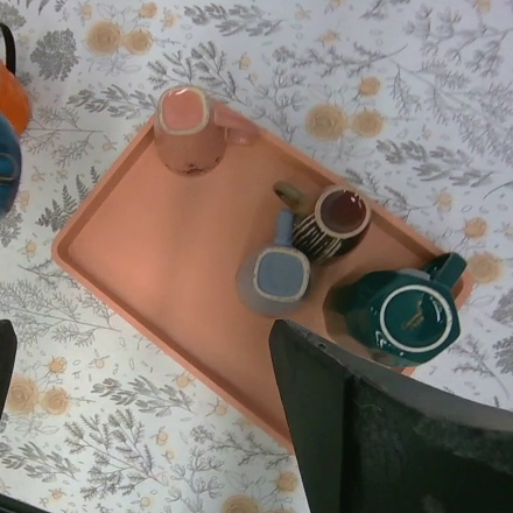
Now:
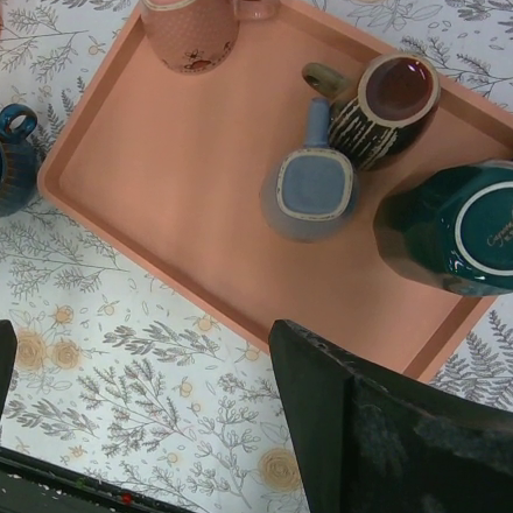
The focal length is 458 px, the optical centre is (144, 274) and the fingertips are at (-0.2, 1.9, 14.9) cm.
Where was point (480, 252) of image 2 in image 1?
[397, 334]
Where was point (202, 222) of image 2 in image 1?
[187, 294]
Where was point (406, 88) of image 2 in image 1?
[348, 212]
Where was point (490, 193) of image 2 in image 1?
[403, 292]
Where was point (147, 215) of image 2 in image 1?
[141, 284]
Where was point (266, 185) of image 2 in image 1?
[242, 270]
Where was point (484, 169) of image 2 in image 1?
[400, 274]
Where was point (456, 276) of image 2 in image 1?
[382, 351]
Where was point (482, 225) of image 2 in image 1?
[398, 314]
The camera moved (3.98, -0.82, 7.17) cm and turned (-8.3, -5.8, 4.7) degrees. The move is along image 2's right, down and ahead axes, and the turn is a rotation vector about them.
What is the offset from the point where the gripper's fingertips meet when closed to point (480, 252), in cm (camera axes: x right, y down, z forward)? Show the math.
Same point in image 1: (397, 334)
Lens distortion: small
With the camera's turn undone = (397, 334) rotated by (8.3, 5.8, -4.7) degrees = (461, 245)
Disparity in x = 461 - 480 = -19 px
Pixels from centre = 461 - 144 = 317 px
Depth = (focal length × move right - pixels from centre × move ahead) / disparity = (458 × 3.98 - 317 × 7.17) / (-19) = (1822.84 - 2272.89) / (-19) = -450.05 / (-19) = 23.7 cm
Right of the camera ≈ 17.7 cm
Down from the camera ≈ -1.1 cm
Offset = (right, down, depth) - fingertips = (17.7, -1.1, 23.7) - (-0.2, 1.9, 14.9) = (17.9, -3.0, 8.8) cm
Between the fingers? no
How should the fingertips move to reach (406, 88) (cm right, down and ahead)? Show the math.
Same point in image 1: (348, 212)
Lens distortion: small
With the camera's turn undone = (348, 212) rotated by (8.3, 5.8, -4.7) degrees = (406, 117)
Disparity in y = 117 - 88 = 29 px
Pixels from centre = 117 - 274 = -157 px
Depth = (focal length × move down - pixels from centre × move ahead) / disparity = (458 × (-0.82) - (-157) × 7.17) / 29 = (-375.56 - (-1125.69)) / 29 = 750.13 / 29 = 25.9 cm
Right of the camera ≈ 15.0 cm
Down from the camera ≈ -10.7 cm
Offset = (right, down, depth) - fingertips = (15.0, -10.7, 25.9) - (-0.2, 1.9, 14.9) = (15.2, -12.6, 11.0) cm
Between the fingers? no
